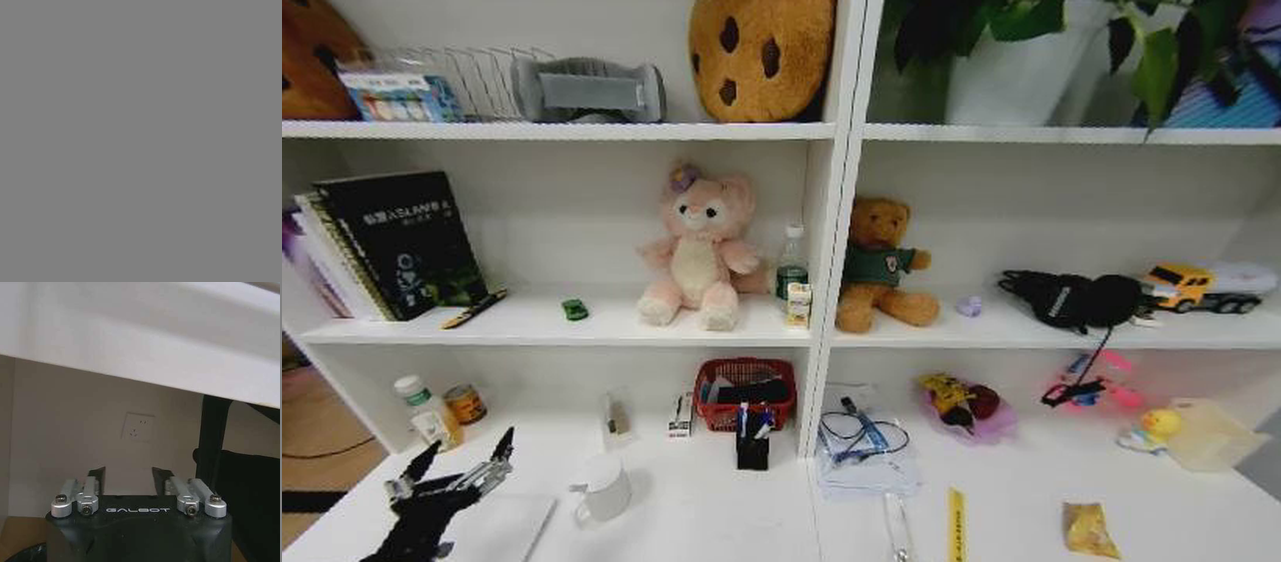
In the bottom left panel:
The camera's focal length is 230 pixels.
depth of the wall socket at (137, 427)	66 cm
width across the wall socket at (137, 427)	9 cm
